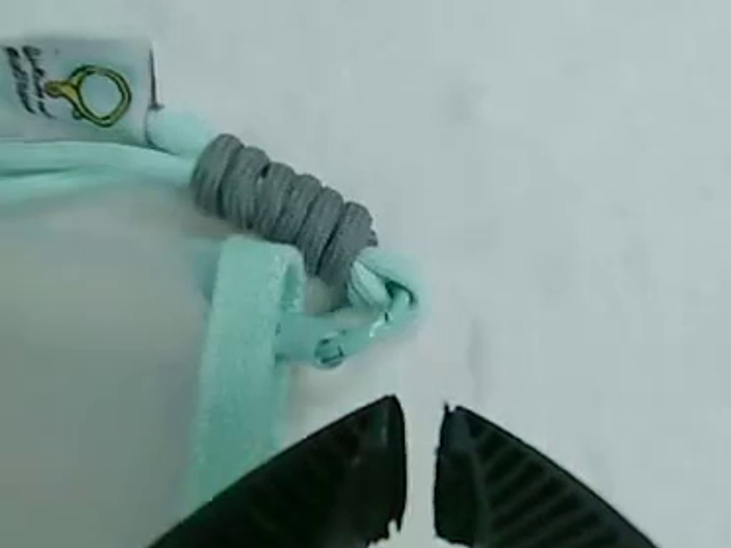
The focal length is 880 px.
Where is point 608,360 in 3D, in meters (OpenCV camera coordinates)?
(0.051, 0.018, 0.181)

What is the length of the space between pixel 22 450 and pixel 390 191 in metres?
0.090

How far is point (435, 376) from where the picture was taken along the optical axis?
0.182m

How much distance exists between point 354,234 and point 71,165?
6.1 cm

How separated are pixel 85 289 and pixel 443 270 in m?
0.074

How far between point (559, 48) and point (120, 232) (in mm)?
102

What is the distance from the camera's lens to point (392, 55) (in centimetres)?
19.4

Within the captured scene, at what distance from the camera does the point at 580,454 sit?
7.04 inches

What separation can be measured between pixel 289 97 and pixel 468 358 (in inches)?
2.68

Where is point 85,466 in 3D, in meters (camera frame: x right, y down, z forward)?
(-0.055, 0.038, 0.183)

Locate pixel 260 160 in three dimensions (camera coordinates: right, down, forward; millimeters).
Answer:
(-21, -23, 178)

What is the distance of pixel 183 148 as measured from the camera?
7.27 inches

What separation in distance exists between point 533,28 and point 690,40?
35 millimetres

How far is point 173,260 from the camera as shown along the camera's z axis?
18.9 cm

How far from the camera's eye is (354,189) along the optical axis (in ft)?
0.622

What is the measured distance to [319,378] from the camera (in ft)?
0.602

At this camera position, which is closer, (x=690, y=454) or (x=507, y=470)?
(x=507, y=470)

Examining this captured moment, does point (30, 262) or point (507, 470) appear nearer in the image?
point (507, 470)

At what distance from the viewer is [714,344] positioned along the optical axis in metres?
0.181

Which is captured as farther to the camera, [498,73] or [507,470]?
[498,73]

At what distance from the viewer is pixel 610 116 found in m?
0.190
